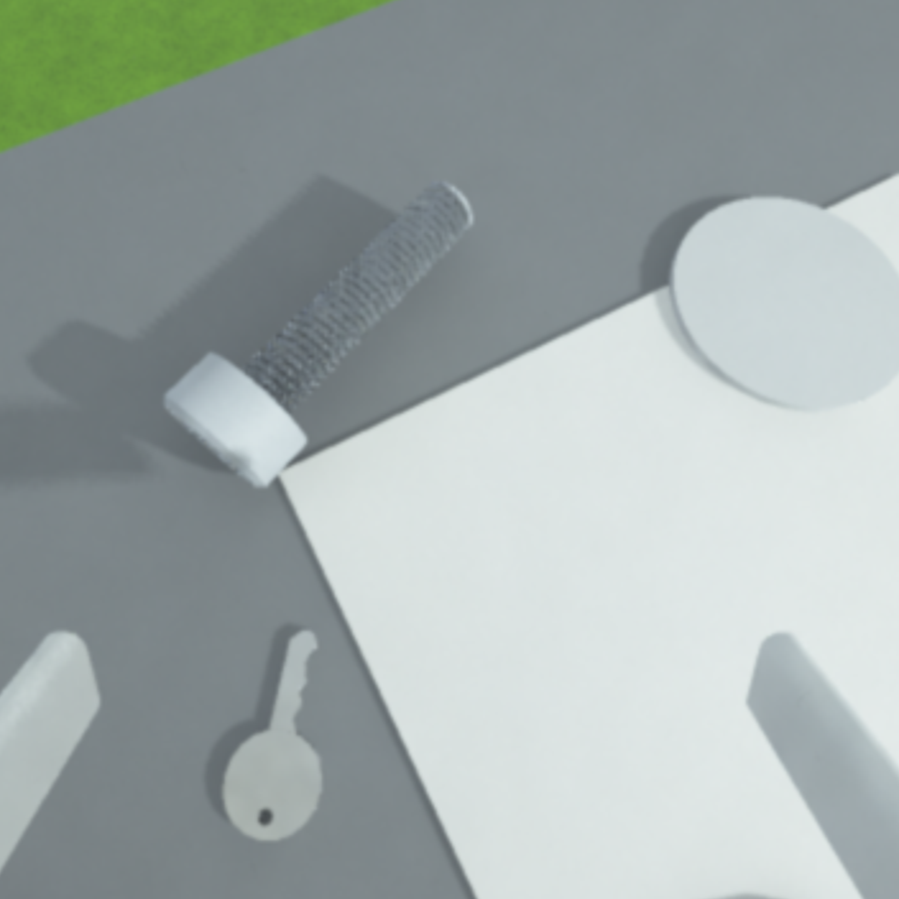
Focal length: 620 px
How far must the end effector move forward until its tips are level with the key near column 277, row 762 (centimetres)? Approx. 4 centimetres.
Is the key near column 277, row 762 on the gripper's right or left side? Left.
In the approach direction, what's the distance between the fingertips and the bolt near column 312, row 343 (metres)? Approx. 0.10 metres.
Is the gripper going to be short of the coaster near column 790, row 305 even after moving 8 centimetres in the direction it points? Yes.
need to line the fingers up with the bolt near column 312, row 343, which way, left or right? Left.
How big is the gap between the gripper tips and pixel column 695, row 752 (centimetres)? Approx. 11 centimetres.
